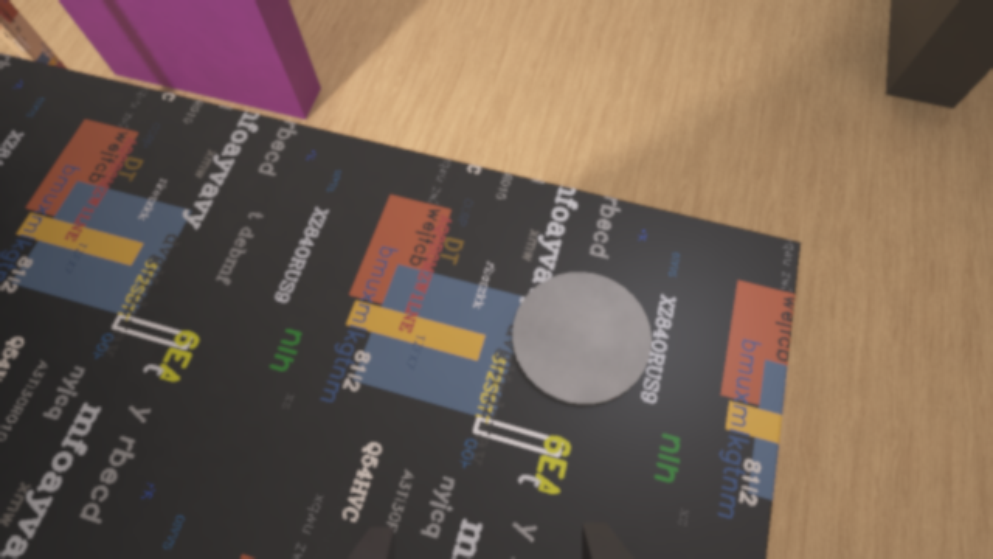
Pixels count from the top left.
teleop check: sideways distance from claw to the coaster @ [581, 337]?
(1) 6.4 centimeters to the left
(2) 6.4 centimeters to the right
(2) 6.4 centimeters to the right
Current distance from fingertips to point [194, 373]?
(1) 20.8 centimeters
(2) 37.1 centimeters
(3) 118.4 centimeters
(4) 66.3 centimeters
(2) 37.1 centimeters
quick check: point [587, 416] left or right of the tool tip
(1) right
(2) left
(1) right
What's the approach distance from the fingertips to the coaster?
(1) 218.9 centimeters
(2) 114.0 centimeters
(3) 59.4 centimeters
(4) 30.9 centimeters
(4) 30.9 centimeters
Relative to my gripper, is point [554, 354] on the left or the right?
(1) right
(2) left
(1) right
